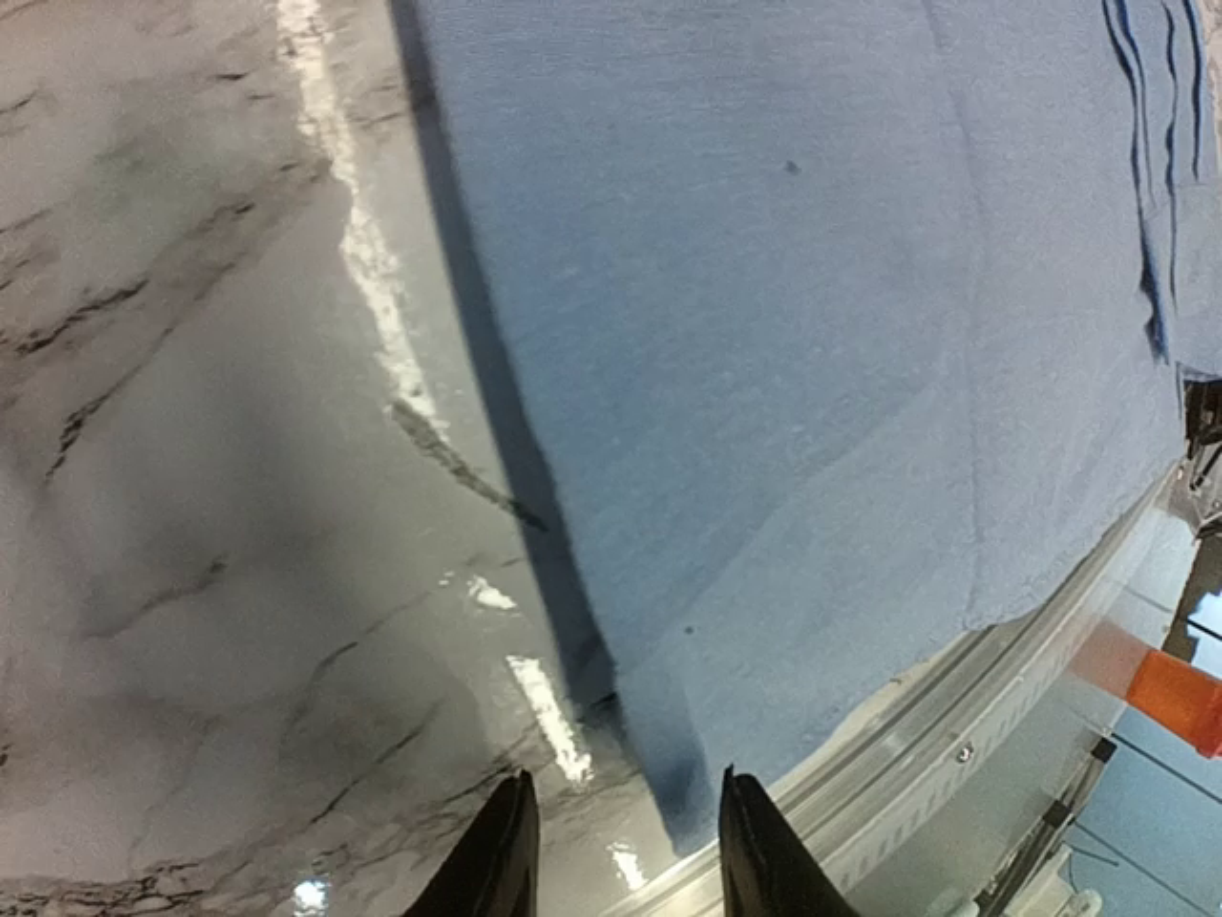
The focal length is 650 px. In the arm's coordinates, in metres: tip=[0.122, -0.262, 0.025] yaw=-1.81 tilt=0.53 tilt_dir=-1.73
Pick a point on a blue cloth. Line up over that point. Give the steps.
Blue cloth: pixel (833, 262)
Where the gripper would land: (578, 739)
Offset right in the picture: about 0.048 m
Offset up in the picture: about 0.079 m
Picture right, in the arm's axes = (cos(yaw), sin(yaw)) = (cos(-1.81), sin(-1.81)) = (-0.237, -0.972)
Picture up, in the arm's axes = (-sin(yaw), cos(yaw)) = (0.972, -0.237)
Move = offset right * picture right + offset up * picture up = 0.048 * (-0.237, -0.972) + 0.079 * (0.972, -0.237) = (0.065, -0.065) m
New position = tip + move = (0.122, -0.262) + (0.065, -0.065) = (0.187, -0.327) m
Length of the move = sqrt(0.065^2 + (-0.065)^2) = 0.092 m
Lined up before moving (within 0.02 m)? 0.092 >= 0.02, so no
